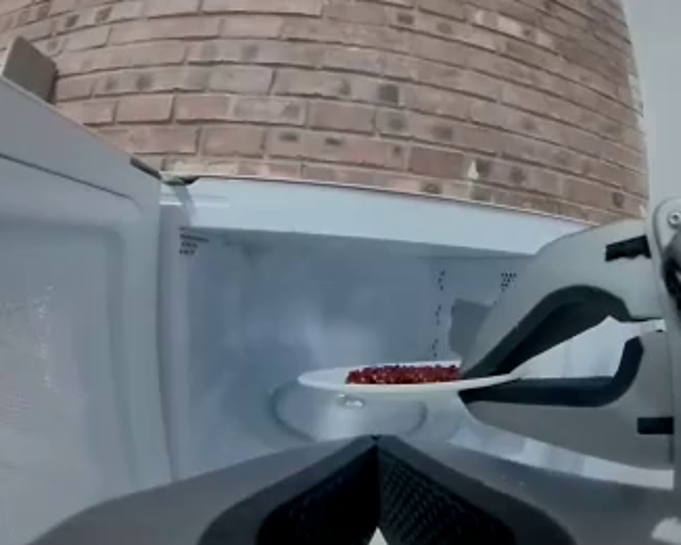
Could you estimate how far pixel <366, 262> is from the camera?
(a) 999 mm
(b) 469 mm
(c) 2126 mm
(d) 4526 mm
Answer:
b
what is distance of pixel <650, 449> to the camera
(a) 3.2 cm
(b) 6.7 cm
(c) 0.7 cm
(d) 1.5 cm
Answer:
b
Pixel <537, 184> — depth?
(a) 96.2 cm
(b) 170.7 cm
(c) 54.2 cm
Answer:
c
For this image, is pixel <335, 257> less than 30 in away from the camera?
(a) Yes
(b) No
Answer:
a
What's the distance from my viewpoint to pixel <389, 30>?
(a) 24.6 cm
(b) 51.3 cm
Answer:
b
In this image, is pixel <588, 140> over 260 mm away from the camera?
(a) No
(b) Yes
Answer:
b
